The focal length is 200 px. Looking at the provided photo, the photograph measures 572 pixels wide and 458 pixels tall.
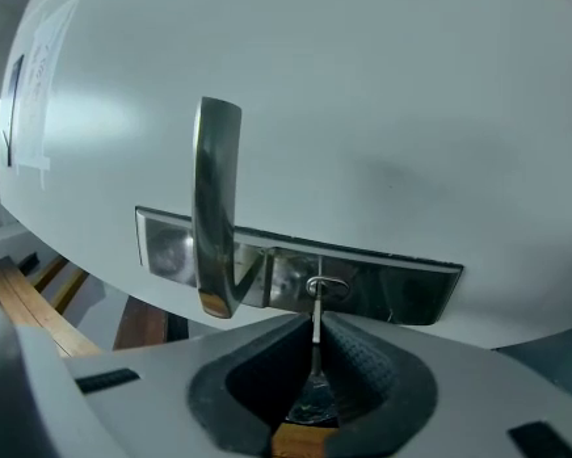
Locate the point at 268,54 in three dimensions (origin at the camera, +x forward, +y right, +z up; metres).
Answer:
(0.126, -0.018, 0.137)

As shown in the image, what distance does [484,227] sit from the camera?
133 mm

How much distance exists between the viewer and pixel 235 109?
0.091m

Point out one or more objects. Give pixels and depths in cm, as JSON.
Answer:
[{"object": "lock", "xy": [316, 285], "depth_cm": 17.1}]

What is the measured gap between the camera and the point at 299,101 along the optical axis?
134 mm

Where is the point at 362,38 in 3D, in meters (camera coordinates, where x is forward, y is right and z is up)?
(0.108, 0.054, 0.147)

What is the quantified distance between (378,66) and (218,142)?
13.2 centimetres

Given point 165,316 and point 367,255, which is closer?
point 367,255

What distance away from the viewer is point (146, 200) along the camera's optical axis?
18.7 centimetres

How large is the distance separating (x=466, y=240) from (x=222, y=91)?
256 millimetres

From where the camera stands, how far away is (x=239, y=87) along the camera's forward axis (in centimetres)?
13.8

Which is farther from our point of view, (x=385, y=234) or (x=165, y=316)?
(x=165, y=316)

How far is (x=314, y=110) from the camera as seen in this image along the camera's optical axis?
0.134m

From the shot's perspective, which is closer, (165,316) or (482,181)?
(482,181)

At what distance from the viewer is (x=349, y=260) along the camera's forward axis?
16.1cm

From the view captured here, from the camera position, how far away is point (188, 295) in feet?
0.719

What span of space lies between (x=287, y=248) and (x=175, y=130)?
146mm

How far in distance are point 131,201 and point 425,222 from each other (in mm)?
293
